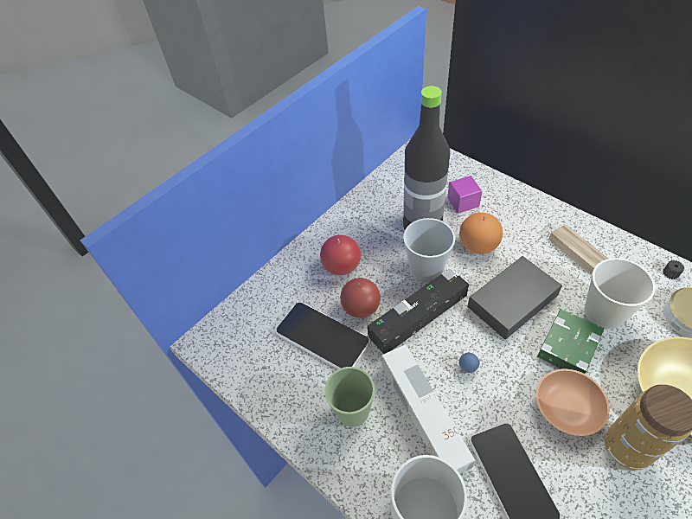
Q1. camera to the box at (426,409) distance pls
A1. 0.754 meters.

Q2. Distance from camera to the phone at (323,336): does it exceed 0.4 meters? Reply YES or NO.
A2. YES.

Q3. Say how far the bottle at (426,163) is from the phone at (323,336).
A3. 0.334 meters.

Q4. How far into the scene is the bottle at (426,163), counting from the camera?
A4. 0.849 meters.

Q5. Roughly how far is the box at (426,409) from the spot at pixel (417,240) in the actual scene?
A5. 0.311 meters.

